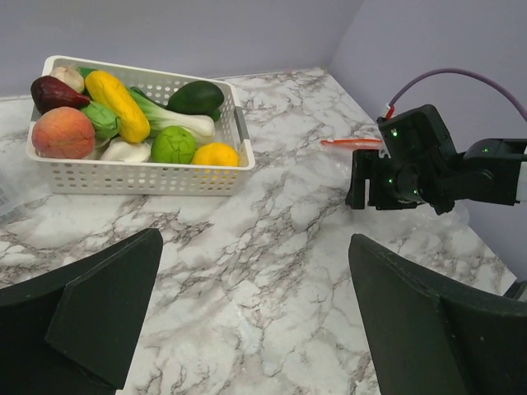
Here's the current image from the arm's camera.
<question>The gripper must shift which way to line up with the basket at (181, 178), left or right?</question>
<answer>left</answer>
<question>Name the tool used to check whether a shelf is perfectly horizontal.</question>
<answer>A spirit level</answer>
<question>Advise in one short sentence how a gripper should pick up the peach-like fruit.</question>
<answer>Grip it gently around its sides so the soft-looking fruit isn't bruised or squashed.</answer>
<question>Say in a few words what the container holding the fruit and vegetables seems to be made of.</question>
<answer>White or cream plastic</answer>
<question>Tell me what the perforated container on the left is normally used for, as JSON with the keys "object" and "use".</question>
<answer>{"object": "basket", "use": "holding and carrying items"}</answer>
